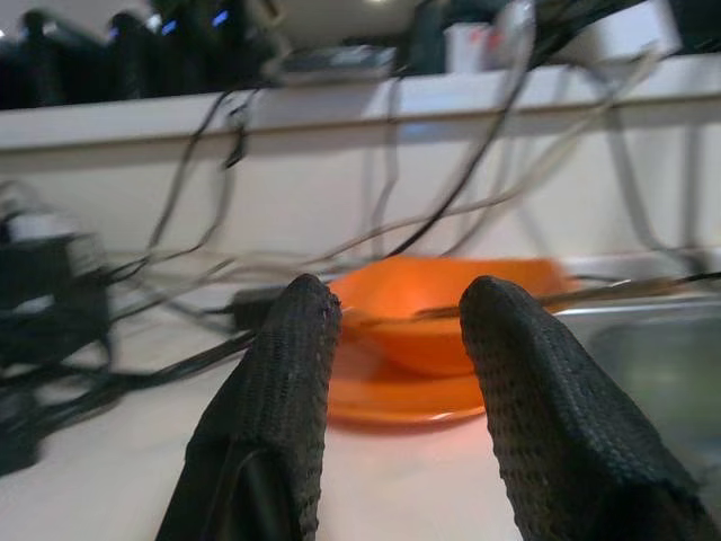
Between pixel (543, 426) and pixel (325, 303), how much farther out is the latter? 0.024 metres
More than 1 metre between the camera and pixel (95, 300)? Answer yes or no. No
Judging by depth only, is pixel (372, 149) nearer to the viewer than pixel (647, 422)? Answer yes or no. No
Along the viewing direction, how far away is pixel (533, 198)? 0.514 metres
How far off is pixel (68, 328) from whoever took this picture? 0.426 metres
